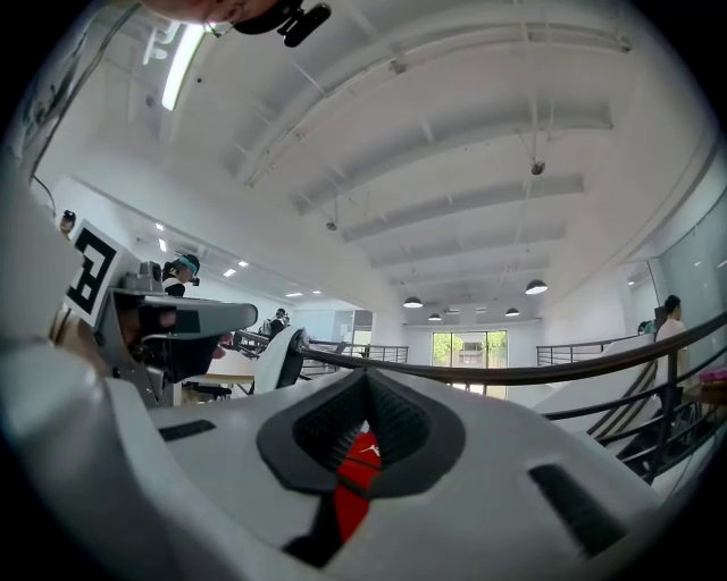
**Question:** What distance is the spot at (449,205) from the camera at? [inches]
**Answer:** approximately 121.4 in

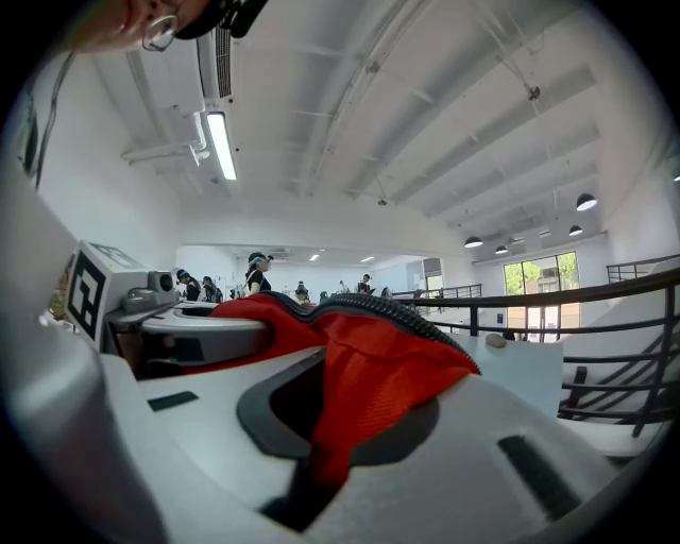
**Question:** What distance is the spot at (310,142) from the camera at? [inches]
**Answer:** approximately 85.4 in

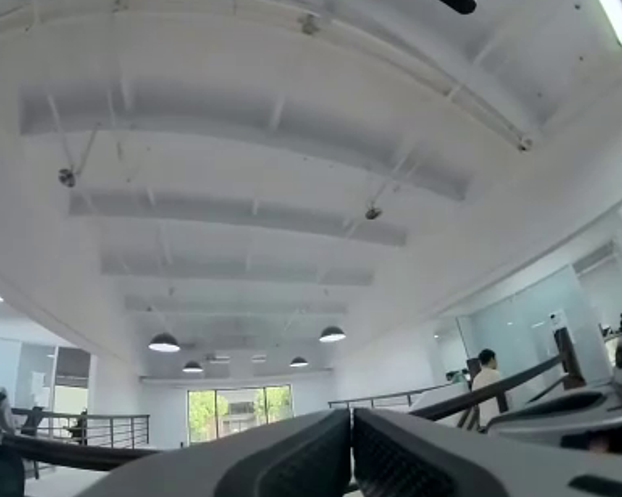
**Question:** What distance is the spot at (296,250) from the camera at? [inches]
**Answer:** approximately 179.5 in

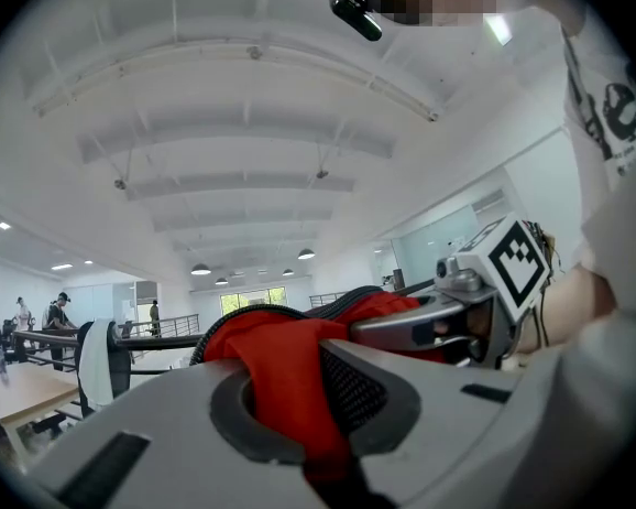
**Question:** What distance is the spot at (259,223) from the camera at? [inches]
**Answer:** approximately 185.7 in

